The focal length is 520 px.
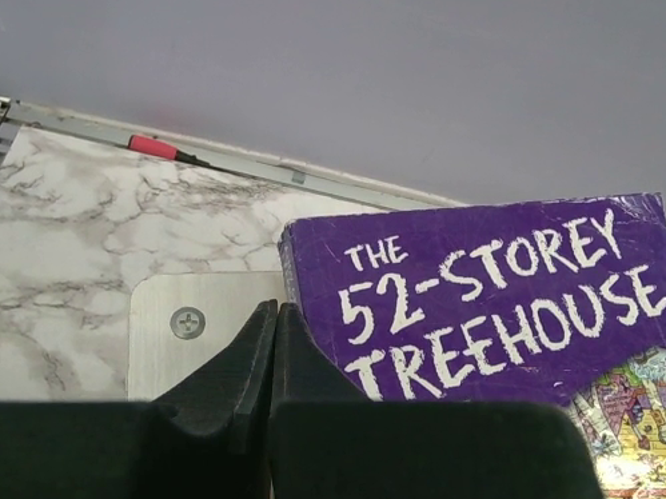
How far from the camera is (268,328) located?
119mm

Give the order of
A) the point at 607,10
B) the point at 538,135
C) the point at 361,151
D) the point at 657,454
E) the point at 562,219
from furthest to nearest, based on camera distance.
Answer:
the point at 361,151 → the point at 538,135 → the point at 607,10 → the point at 562,219 → the point at 657,454

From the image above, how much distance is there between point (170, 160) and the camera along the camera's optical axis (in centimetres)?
61.4

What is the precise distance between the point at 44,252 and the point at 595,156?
60.9 centimetres

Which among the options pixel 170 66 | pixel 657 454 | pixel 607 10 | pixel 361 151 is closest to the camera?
pixel 657 454

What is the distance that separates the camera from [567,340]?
164mm

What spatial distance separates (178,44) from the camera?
20.30 inches

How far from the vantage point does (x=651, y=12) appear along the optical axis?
1.443 ft

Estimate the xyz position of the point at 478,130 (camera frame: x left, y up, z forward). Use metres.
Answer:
(-0.160, 0.132, 0.585)

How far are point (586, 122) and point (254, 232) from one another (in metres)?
0.38

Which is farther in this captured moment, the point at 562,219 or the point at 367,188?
the point at 367,188

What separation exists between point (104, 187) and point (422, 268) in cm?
50.5

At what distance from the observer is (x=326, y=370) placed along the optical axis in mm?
94

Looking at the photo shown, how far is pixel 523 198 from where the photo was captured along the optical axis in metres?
0.68

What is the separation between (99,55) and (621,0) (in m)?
0.49

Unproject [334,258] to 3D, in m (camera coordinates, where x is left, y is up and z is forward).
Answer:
(0.000, -0.003, 0.158)

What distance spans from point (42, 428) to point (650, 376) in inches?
6.99

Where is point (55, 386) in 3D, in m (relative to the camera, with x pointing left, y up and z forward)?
(0.259, -0.128, 0.472)

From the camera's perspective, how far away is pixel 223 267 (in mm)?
570

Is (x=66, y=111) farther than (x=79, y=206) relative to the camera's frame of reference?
Yes

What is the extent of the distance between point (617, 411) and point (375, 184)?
1.769ft

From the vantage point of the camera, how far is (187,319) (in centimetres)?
18.1

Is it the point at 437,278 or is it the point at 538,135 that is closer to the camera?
the point at 437,278
